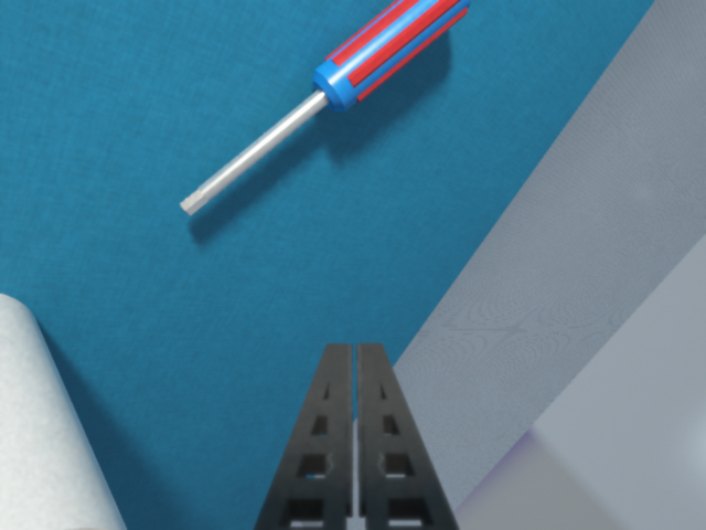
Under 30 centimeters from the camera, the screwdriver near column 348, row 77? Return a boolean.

true

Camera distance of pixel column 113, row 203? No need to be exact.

20 centimeters

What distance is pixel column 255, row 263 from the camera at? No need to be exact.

26 centimeters

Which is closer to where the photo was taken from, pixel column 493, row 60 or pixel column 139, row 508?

pixel column 493, row 60

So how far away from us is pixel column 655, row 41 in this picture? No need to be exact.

177 centimeters

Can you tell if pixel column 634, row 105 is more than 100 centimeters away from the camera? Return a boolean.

true

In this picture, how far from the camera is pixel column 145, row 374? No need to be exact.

27 centimeters

